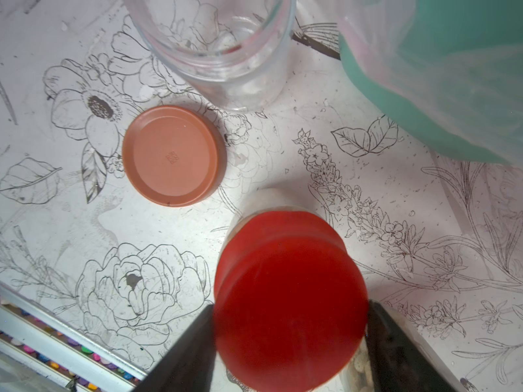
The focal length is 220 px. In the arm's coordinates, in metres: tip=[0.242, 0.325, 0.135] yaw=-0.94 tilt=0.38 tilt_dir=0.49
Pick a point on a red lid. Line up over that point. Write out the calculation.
Red lid: at (289, 319)
Where the gripper would land: (293, 318)
Error right in the image ≈ -0.002 m
Error up in the image ≈ 0.005 m
Image right, in the arm's axes = (cos(yaw), sin(yaw)) = (cos(-0.94), sin(-0.94)) = (0.590, -0.808)
Image up, in the arm's axes = (-sin(yaw), cos(yaw)) = (0.808, 0.590)
Move = error right × image right + error up × image up = -0.002 × (0.590, -0.808) + 0.005 × (0.808, 0.590) = (0.003, 0.005) m
New position = tip + move = (0.242, 0.325) + (0.003, 0.005) = (0.245, 0.330) m
Length of the move = √(0.003² + 0.005²) = 0.006 m
Lined up already (within 0.02 m)? 0.006 < 0.02, so yes
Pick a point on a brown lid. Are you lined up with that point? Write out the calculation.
Brown lid: at (174, 149)
Where the gripper would land: (293, 318)
Error right in the image ≈ -0.096 m
Error up in the image ≈ 0.076 m
Image right, in the arm's axes = (cos(yaw), sin(yaw)) = (cos(-0.94), sin(-0.94)) = (0.590, -0.808)
Image up, in the arm's axes = (-sin(yaw), cos(yaw)) = (0.808, 0.590)
Move = error right × image right + error up × image up = -0.096 × (0.590, -0.808) + 0.076 × (0.808, 0.590) = (0.005, 0.122) m
New position = tip + move = (0.242, 0.325) + (0.005, 0.122) = (0.247, 0.447) m
Length of the move = √(0.005² + 0.122²) = 0.122 m
Lined up (within 0.02 m)? 0.122 ≥ 0.02, so no
